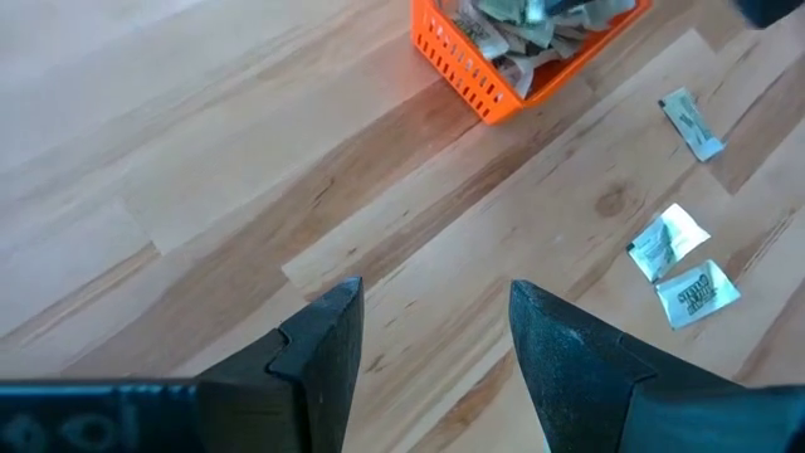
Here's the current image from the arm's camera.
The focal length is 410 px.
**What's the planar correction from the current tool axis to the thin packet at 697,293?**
0.211 m right, 0.094 m down

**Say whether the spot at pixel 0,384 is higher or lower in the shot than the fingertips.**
lower

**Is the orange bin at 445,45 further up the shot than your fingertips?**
yes

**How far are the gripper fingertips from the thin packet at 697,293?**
0.290 m

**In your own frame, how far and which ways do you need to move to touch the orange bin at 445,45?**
0.016 m right, 0.079 m up, 0.198 m forward

